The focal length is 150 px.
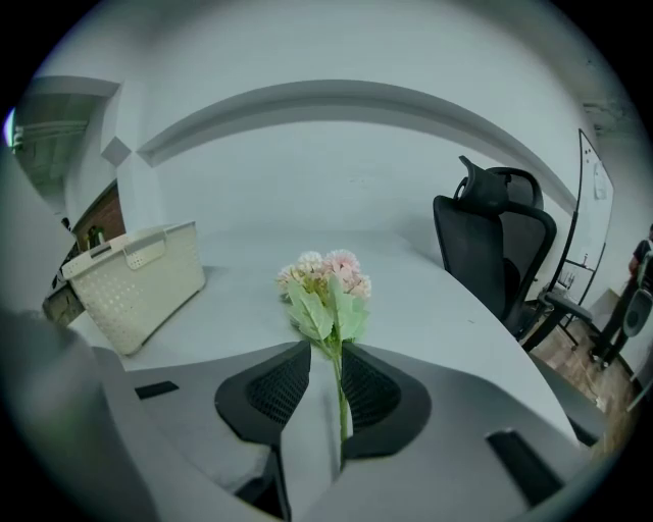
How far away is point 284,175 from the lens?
76.7 centimetres

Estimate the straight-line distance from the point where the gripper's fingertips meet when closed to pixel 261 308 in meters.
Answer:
0.17

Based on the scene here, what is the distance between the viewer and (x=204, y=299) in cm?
25.6

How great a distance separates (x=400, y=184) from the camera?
2.462 feet

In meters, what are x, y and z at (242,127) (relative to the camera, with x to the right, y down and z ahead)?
(-0.476, -0.761, 0.650)

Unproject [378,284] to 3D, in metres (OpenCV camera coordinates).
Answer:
(0.112, 0.051, 0.323)

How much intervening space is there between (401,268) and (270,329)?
353 millimetres

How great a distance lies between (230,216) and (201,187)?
304 millimetres

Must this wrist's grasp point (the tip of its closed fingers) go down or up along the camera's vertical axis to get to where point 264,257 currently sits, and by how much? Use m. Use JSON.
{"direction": "up", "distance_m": 0.065}

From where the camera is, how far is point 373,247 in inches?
21.59

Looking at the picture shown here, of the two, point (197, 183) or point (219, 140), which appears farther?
point (197, 183)

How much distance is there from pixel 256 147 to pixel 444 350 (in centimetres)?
108.0

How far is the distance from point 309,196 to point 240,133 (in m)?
0.57

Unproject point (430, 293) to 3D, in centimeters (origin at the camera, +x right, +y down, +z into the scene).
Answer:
(22.5, 6.9, 29.4)

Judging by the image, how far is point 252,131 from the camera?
66.0cm

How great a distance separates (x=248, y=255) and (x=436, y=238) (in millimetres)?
1037

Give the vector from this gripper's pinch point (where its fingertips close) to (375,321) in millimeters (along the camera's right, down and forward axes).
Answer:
(86, 42, 122)

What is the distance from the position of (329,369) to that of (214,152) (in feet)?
3.88

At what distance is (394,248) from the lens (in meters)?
0.55

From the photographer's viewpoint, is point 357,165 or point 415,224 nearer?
point 357,165

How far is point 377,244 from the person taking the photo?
0.58m

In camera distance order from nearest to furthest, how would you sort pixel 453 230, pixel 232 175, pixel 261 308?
pixel 261 308 → pixel 453 230 → pixel 232 175

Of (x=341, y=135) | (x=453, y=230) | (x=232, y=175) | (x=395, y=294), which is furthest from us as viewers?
(x=232, y=175)

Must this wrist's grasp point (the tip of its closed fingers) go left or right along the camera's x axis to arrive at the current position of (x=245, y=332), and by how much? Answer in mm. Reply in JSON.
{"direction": "left", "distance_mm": 108}

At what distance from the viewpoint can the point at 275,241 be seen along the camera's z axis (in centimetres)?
59.0

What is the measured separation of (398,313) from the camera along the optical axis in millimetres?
244

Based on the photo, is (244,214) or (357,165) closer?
(357,165)
